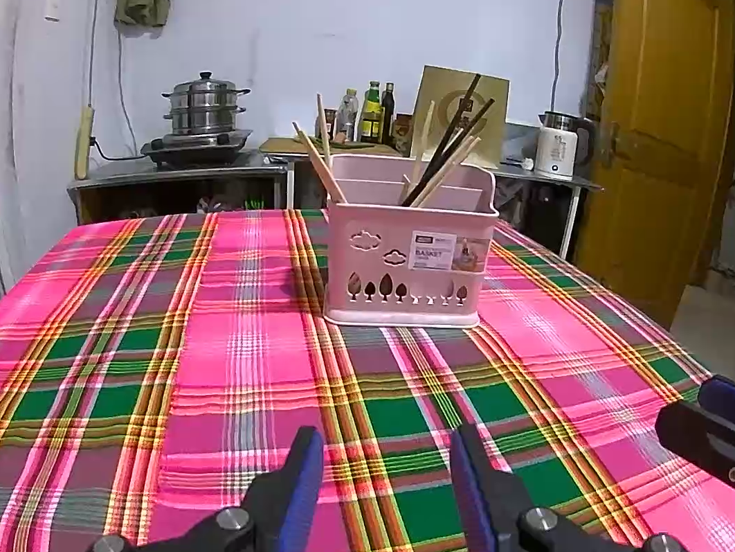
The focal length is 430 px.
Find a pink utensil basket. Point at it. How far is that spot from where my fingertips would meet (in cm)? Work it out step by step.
Where the fingertips would meet: pixel (383, 438), depth ≈ 13.1 cm
Pink utensil basket: pixel (399, 265), depth ≈ 36.3 cm
Forward = object depth - fingertip depth = 36.3 - 13.1 = 23.2 cm
Right of the fingertips ≈ 1.3 cm
Down from the fingertips ≈ -8.7 cm
Straight-line distance = sqrt(forward^2 + right^2 + down^2) = sqrt(23.2^2 + 1.3^2 + (-8.7)^2) = 24.8 cm
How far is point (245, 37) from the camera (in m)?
1.321
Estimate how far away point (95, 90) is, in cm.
103.8
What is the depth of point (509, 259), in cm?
58.1
